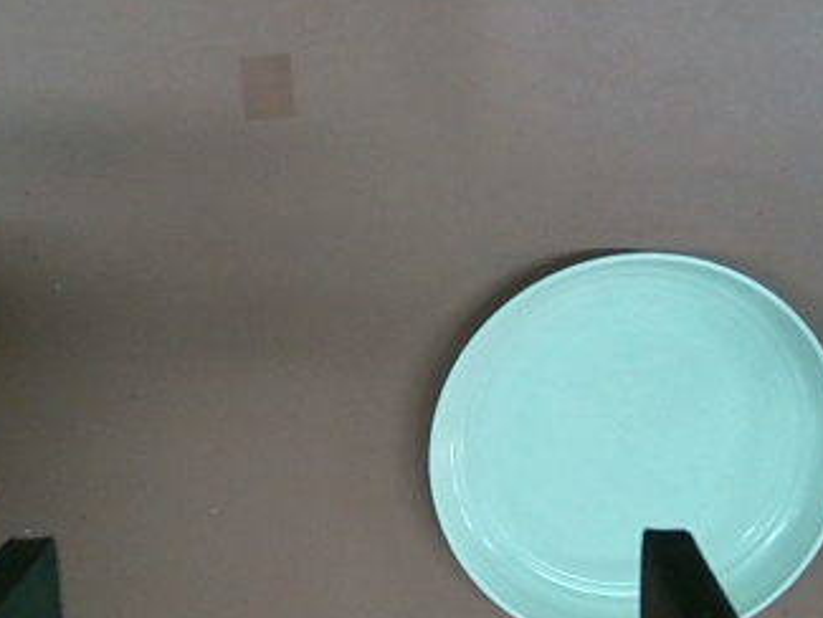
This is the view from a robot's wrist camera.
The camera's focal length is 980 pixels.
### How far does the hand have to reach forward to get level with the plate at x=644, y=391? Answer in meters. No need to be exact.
0.30

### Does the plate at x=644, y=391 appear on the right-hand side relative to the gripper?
yes

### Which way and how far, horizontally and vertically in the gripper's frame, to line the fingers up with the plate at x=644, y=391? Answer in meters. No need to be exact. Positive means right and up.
[0.12, -0.06]

